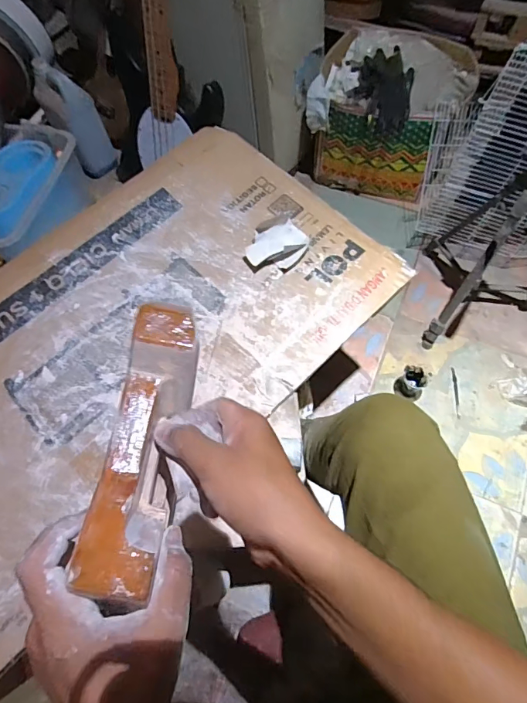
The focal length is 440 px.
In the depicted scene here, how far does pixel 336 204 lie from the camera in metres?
1.430

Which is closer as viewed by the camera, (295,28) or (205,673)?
(205,673)

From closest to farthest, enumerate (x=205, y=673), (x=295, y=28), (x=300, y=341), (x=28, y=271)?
1. (x=300, y=341)
2. (x=28, y=271)
3. (x=205, y=673)
4. (x=295, y=28)

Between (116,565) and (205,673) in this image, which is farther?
(205,673)

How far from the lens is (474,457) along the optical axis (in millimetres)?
1053

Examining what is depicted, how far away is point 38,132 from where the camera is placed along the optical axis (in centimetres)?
133.2

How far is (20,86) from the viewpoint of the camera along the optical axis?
1386 millimetres

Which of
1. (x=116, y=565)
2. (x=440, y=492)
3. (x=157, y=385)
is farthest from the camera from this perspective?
(x=440, y=492)

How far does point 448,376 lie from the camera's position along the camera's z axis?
1.130 m

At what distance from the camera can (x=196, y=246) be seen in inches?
31.35

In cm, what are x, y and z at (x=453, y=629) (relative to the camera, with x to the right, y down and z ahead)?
(11.0, 16.0, 25.4)

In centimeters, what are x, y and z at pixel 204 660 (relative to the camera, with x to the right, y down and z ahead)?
(-12.1, 63.1, 89.8)

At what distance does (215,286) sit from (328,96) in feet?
2.381

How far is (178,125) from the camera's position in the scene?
1024 mm

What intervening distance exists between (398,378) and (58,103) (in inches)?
48.09

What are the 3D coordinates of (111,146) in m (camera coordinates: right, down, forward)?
(-0.483, -0.653, 1.401)

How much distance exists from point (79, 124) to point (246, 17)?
581 millimetres

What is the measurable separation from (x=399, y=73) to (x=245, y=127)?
1.337ft

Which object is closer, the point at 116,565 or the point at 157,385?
the point at 116,565

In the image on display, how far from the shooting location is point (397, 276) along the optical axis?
2.464 ft

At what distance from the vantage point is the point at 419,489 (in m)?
0.405

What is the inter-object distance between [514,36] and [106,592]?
149.9 centimetres

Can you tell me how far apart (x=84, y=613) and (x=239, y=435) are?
131 mm
